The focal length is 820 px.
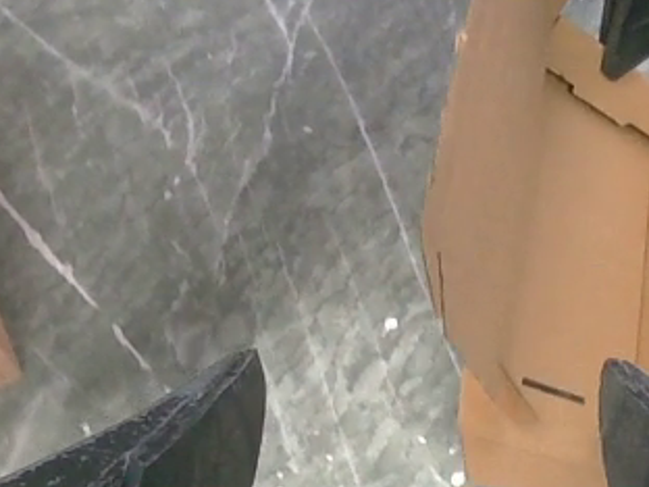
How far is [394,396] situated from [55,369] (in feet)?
0.579

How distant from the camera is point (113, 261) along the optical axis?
0.459 meters

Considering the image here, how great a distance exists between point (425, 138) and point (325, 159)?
0.067 metres

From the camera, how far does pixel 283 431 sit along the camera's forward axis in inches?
17.15

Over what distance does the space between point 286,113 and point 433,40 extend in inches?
4.66

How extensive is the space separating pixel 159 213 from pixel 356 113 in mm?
137

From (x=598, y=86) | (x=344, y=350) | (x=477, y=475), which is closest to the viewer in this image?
(x=477, y=475)

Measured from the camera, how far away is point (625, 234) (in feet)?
1.608

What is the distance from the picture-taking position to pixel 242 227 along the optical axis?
1.566 ft

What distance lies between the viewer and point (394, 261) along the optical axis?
48.3 cm

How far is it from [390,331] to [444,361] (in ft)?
0.116

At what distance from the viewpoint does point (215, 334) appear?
1.481 ft

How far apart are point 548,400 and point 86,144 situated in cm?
29.7

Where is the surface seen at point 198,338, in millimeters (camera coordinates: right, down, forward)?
(-66, 51, 449)

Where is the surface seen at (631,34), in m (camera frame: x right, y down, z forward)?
(0.173, -0.118, 0.444)

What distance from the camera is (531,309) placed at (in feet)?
1.486

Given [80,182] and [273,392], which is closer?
[273,392]

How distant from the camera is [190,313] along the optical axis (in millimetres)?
453

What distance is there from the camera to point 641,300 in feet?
1.576

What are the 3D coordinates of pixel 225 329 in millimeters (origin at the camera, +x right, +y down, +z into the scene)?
(-52, 47, 453)

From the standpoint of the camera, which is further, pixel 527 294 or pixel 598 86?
pixel 598 86

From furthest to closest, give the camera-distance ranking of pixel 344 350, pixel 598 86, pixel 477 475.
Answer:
pixel 598 86 → pixel 344 350 → pixel 477 475
